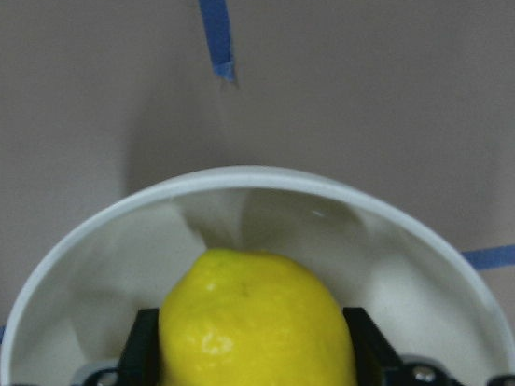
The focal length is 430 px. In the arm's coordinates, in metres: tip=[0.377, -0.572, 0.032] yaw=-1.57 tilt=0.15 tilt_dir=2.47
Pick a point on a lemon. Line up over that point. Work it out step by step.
Lemon: at (254, 322)
Going straight down, the gripper lands at: (250, 328)
Gap right in the picture ≈ 0.002 m
Gap up in the picture ≈ 0.019 m
Picture right, in the arm's axes = (cos(yaw), sin(yaw)) = (cos(-1.57), sin(-1.57)) = (0.001, -1.000)
Picture up, in the arm's axes = (-sin(yaw), cos(yaw)) = (1.000, 0.001)
Move = gap right · picture right + gap up · picture up = 0.002 · (0.001, -1.000) + 0.019 · (1.000, 0.001) = (0.019, -0.002) m
Goal = tip + move = (0.377, -0.572) + (0.019, -0.002) = (0.396, -0.574) m
Length of the move = √(0.019² + (-0.002)²) = 0.019 m
Lined up before the move (within 0.02 m)? 0.019 < 0.02, so yes
